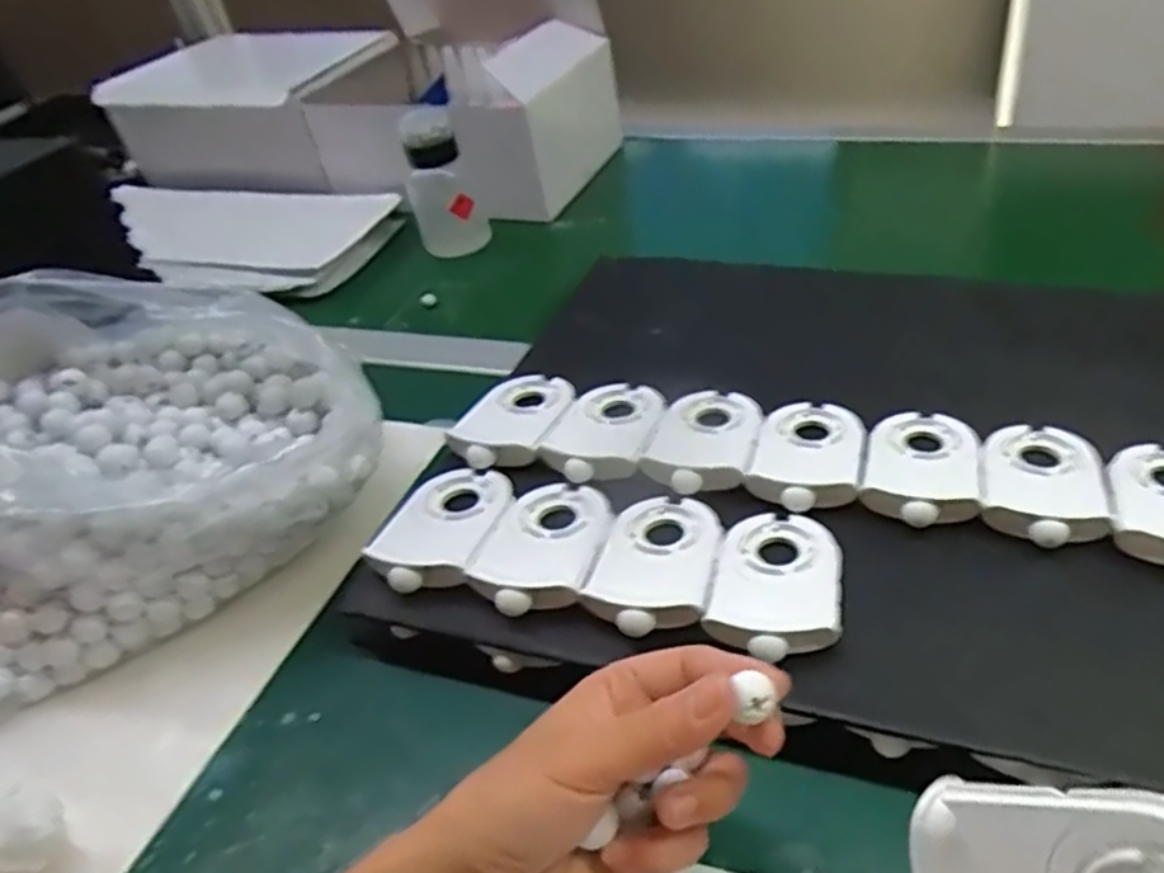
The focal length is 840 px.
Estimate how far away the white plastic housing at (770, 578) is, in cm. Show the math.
Edges: (770, 512), (770, 662)
Physical size ~ 7.0 cm
Size in pixels = 662 - 512 = 150 px
Depth = focal length * physical size / size in pixels = 840 * 7.0 / 150 = 39.2 cm
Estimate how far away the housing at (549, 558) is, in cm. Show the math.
Edges: (589, 486), (503, 614)
Physical size ~ 7.7 cm
Size in pixels = sqrt((589 - 503)**2 + (614 - 486)**2) = 154 px
Depth = focal length * physical size / size in pixels = 840 * 7.7 / 154 = 42.0 cm
